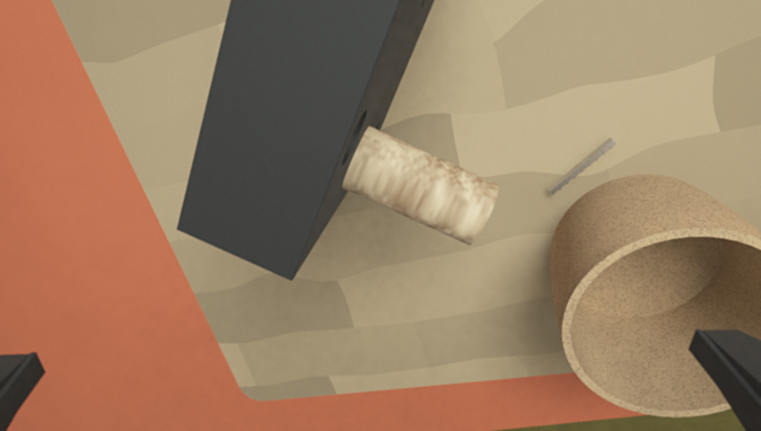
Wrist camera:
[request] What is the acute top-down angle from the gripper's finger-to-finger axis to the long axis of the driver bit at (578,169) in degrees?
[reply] 48 deg
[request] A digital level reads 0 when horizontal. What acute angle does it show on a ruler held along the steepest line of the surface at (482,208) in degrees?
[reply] 30 deg
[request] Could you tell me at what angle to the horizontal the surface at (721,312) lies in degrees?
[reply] 86 deg
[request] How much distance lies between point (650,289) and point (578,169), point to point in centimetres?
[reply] 10 cm
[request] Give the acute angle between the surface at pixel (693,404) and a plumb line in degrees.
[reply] 0 deg
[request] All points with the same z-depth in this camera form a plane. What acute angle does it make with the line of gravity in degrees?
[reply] 63 deg
